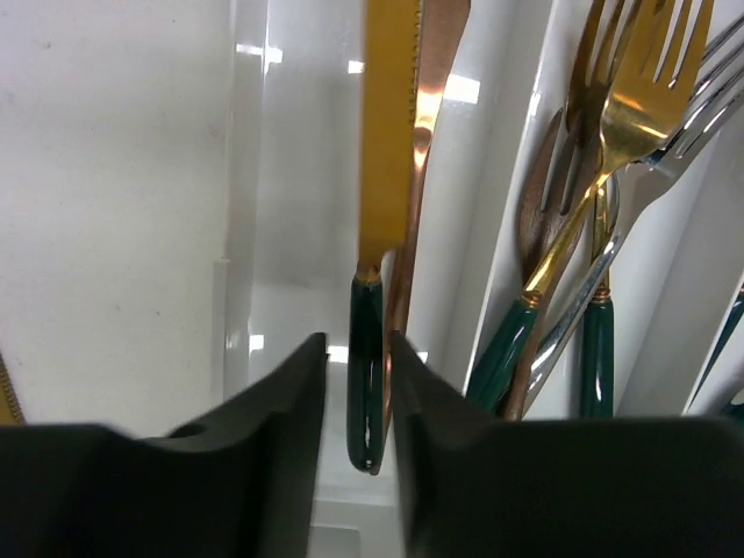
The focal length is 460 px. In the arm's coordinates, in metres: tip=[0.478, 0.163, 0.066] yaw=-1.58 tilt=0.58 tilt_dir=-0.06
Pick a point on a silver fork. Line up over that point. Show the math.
Silver fork: at (659, 171)
Spot straight below the gripper: (358, 341)
Error right in the image ≈ 0.106 m
Error up in the image ≈ 0.051 m
Image right, in the arm's axes = (cos(yaw), sin(yaw)) = (cos(-1.58), sin(-1.58)) = (-0.009, -1.000)
Image up, in the arm's axes = (-sin(yaw), cos(yaw)) = (1.000, -0.009)
Move = error right × image right + error up × image up = 0.106 × (-0.009, -1.000) + 0.051 × (1.000, -0.009) = (0.050, -0.106) m
New position = tip + move = (0.478, 0.163) + (0.050, -0.106) = (0.528, 0.057) m
Distance to move = √(0.050² + (-0.106)²) = 0.117 m
Lined up to begin with (within 0.02 m)? 0.117 ≥ 0.02, so no
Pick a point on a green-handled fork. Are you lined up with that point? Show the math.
Green-handled fork: at (642, 109)
Spot straight below the gripper: (358, 341)
Error right in the image ≈ 0.083 m
Error up in the image ≈ 0.070 m
Image right, in the arm's axes = (cos(yaw), sin(yaw)) = (cos(-1.58), sin(-1.58)) = (-0.009, -1.000)
Image up, in the arm's axes = (-sin(yaw), cos(yaw)) = (1.000, -0.009)
Move = error right × image right + error up × image up = 0.083 × (-0.009, -1.000) + 0.070 × (1.000, -0.009) = (0.069, -0.084) m
New position = tip + move = (0.478, 0.163) + (0.069, -0.084) = (0.547, 0.079) m
Distance to move = √(0.069² + (-0.084)²) = 0.109 m
Lined up (within 0.02 m)? 0.109 ≥ 0.02, so no
